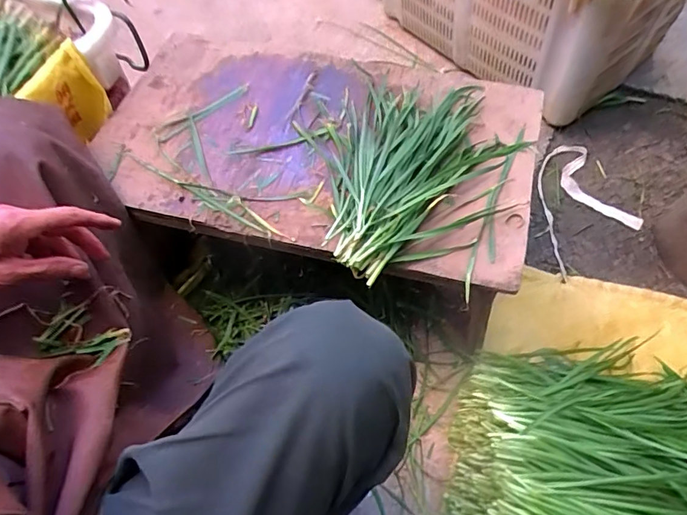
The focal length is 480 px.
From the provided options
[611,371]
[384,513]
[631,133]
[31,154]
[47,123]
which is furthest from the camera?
[631,133]

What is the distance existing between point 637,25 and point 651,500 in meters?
0.805

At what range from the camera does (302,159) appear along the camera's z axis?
685 mm

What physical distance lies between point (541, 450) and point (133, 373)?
0.505 m

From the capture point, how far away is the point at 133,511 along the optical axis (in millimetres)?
355

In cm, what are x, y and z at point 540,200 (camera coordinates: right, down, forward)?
(42.0, -12.0, 97.9)

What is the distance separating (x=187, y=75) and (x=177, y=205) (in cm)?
25.4

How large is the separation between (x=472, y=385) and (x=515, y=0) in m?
0.744

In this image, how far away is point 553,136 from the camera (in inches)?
41.06

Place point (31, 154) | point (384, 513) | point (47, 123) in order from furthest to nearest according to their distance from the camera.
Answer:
point (384, 513)
point (47, 123)
point (31, 154)

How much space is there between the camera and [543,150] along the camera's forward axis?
1028 mm

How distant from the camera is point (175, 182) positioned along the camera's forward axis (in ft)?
2.185

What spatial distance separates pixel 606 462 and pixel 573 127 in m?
0.770

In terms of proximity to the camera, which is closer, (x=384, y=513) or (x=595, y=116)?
(x=384, y=513)

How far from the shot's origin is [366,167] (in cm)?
63.2

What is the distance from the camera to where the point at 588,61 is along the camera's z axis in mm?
868

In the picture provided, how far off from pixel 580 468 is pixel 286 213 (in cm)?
48.5

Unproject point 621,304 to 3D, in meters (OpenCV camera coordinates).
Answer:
(0.513, 0.088, 0.840)

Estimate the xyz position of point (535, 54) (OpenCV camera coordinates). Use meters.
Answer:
(0.402, -0.425, 0.966)

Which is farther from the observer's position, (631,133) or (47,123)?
(631,133)

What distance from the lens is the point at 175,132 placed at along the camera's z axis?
71.7cm

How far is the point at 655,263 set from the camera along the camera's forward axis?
2.900 ft
